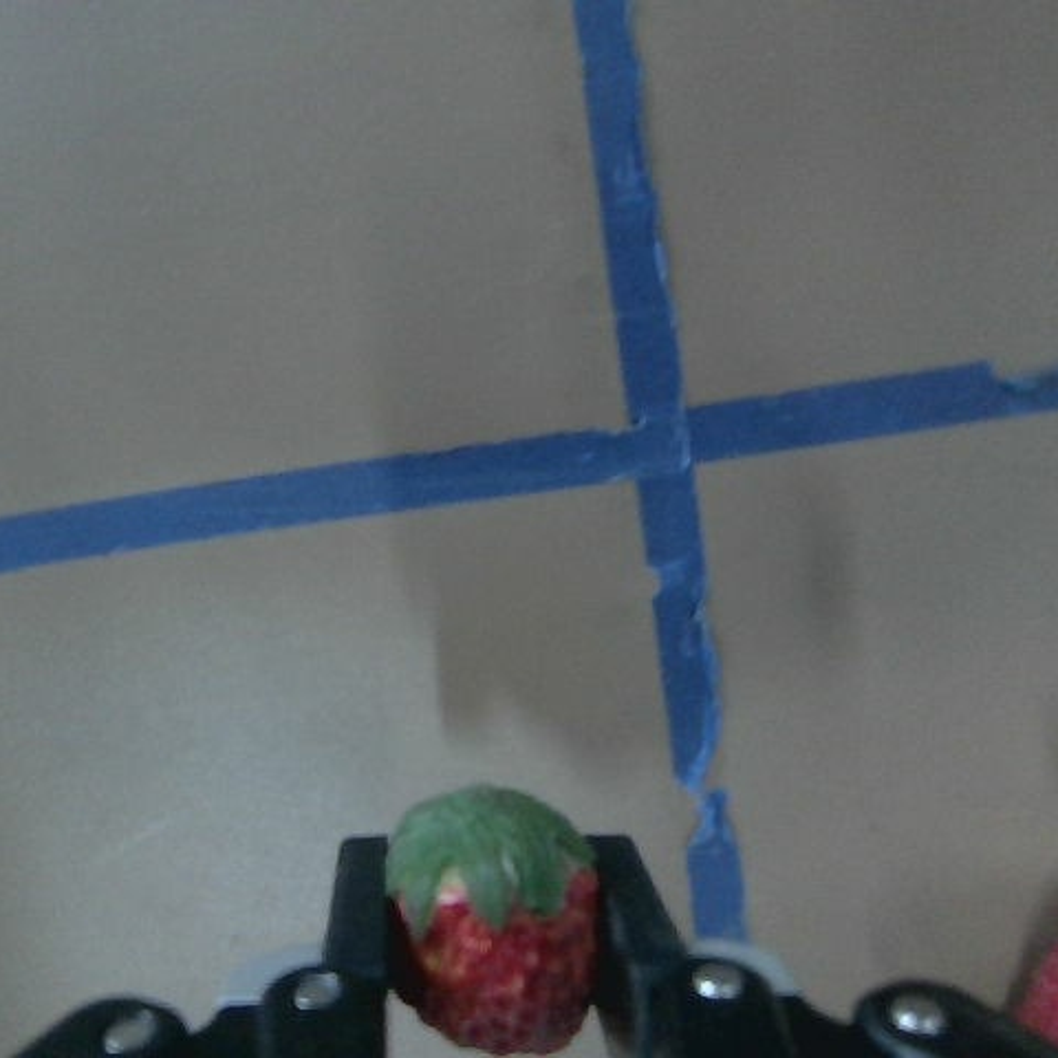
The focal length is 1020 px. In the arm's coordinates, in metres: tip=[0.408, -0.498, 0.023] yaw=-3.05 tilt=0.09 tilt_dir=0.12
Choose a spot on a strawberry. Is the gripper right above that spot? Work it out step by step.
Strawberry: at (490, 880)
Going straight down, the gripper lands at: (486, 901)
Error right in the picture ≈ 0.002 m
Error up in the picture ≈ 0.017 m
Picture right, in the arm's axes = (cos(yaw), sin(yaw)) = (cos(-3.05), sin(-3.05)) = (-0.996, -0.091)
Picture up, in the arm's axes = (-sin(yaw), cos(yaw)) = (0.091, -0.996)
Move = error right × picture right + error up × picture up = 0.002 × (-0.996, -0.091) + 0.017 × (0.091, -0.996) = (0.000, -0.017) m
Goal = tip + move = (0.408, -0.498) + (0.000, -0.017) = (0.408, -0.515) m
Distance to move = √(0.000² + (-0.017)²) = 0.017 m
Lined up (within 0.02 m)? 0.017 < 0.02, so yes
